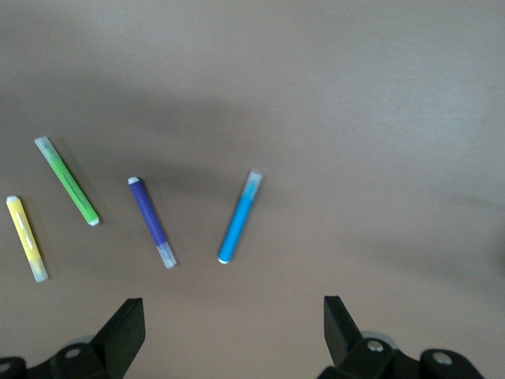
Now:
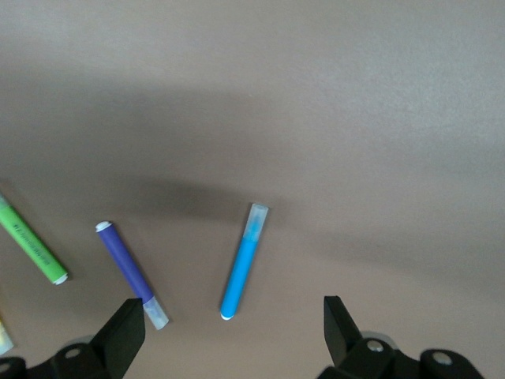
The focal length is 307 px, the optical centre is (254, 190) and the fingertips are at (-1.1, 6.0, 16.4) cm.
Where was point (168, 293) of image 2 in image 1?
[178, 239]
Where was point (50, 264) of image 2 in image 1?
[87, 208]
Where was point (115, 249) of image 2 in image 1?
[141, 200]
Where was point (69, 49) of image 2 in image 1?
[124, 44]
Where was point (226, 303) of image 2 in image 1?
[223, 250]
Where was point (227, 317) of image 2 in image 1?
[224, 261]
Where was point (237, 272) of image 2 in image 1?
[235, 223]
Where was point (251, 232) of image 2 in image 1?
[248, 192]
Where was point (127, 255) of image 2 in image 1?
[149, 205]
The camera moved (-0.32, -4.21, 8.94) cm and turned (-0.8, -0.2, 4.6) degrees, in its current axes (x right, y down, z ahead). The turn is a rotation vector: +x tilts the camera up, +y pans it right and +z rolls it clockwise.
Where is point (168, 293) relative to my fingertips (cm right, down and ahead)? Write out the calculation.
In image 1: (178, 239)
Lens distortion: small
Corrected for the turn = (178, 239) rotated by (0.8, 0.2, -4.6) degrees = (183, 240)
Parallax in y = 240 - 293 = -53 px
Pixels from centre = 240 - 190 = 50 px
Depth = (focal length * move down - pixels from centre * move ahead) / parallax = (307 * (-4.21) - 50 * 8.94) / (-53) = (-1292.47 - 447) / (-53) = -1739.47 / (-53) = 32.8 cm
Right of the camera = (x - centre x) * depth / focal length = (168 - 254) * 32.8 / 307 = -9.2 cm
Down from the camera = (y - centre y) * depth / focal length = (293 - 190) * 32.8 / 307 = 11.0 cm
From the fingertips = (right, down, depth) - fingertips = (-9.2, 11.0, 32.8) - (-1.1, 6.0, 16.4) = (-8.1, 5.0, 16.4) cm
Between the fingers? no
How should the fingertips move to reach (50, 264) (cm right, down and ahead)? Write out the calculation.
In image 1: (87, 208)
Lens distortion: small
Corrected for the turn = (87, 208) rotated by (0.8, 0.2, -4.6) degrees = (90, 217)
Parallax in y = 217 - 264 = -47 px
Pixels from centre = 217 - 190 = 27 px
Depth = (focal length * move down - pixels from centre * move ahead) / parallax = (307 * (-4.21) - 27 * 8.94) / (-47) = (-1292.47 - 241.38) / (-47) = -1533.85 / (-47) = 32.6 cm
Right of the camera ≈ -22.0 cm
Down from the camera ≈ 7.9 cm
From the fingertips = (right, down, depth) - fingertips = (-22.0, 7.9, 32.6) - (-1.1, 6.0, 16.4) = (-20.9, 1.9, 16.2) cm
Between the fingers? no
